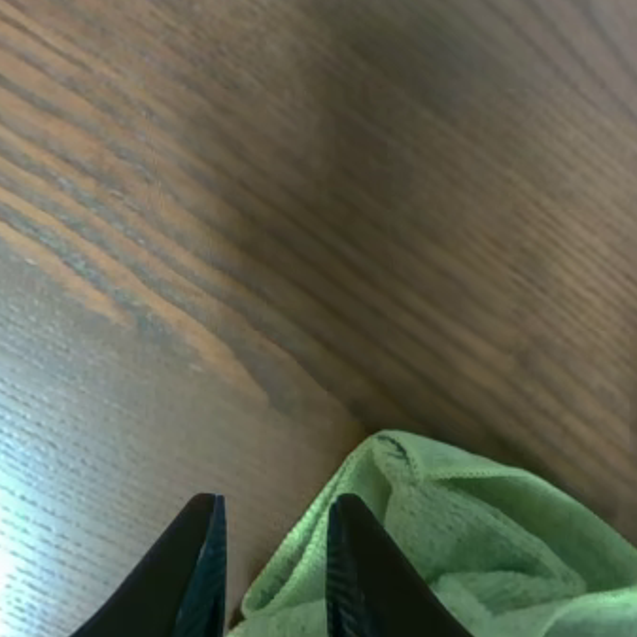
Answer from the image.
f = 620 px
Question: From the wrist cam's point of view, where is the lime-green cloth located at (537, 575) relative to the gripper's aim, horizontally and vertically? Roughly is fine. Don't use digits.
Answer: Eleven centimetres to the right, fourteen centimetres down

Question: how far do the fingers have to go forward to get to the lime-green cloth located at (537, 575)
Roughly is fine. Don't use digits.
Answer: Eleven centimetres

